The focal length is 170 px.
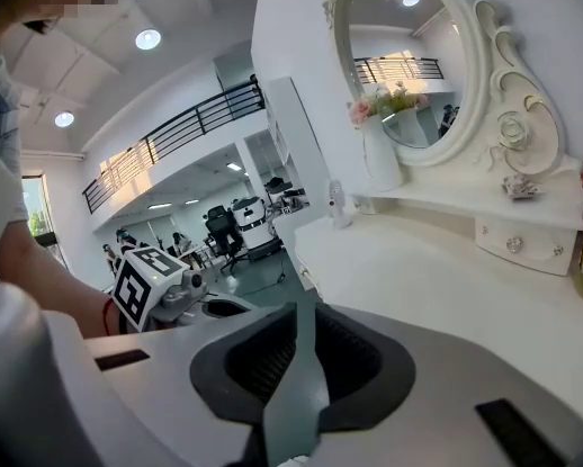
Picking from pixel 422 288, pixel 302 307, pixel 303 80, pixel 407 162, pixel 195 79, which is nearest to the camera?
pixel 422 288

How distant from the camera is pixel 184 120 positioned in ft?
9.98

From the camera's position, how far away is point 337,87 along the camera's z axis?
0.57 meters

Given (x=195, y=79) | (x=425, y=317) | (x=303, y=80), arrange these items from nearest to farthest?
(x=425, y=317), (x=303, y=80), (x=195, y=79)

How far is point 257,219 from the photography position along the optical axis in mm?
2863

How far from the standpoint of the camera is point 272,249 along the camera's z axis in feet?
9.76

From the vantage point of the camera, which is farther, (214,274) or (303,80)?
(214,274)

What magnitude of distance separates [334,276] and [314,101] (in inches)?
44.20

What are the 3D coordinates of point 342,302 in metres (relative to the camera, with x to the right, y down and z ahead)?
(0.090, 0.124, 0.287)

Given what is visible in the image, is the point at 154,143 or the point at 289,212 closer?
the point at 289,212

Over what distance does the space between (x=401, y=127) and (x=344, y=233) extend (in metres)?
0.42

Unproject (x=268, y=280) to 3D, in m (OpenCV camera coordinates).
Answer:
(-0.299, 0.611, 2.163)

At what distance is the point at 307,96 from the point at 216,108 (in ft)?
10.61

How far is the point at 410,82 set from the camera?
0.33m

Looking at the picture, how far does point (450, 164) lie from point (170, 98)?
5199 mm

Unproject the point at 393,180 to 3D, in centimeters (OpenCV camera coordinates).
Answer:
(31.5, -16.1, 45.6)

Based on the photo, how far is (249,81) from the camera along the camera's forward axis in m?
3.01

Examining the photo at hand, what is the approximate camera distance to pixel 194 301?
18.7cm

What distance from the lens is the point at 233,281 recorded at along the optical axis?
253.0 centimetres

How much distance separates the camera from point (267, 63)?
157.6 centimetres

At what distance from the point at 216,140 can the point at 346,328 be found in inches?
157.25

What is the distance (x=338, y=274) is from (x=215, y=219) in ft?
8.63

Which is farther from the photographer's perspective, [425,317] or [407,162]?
[407,162]
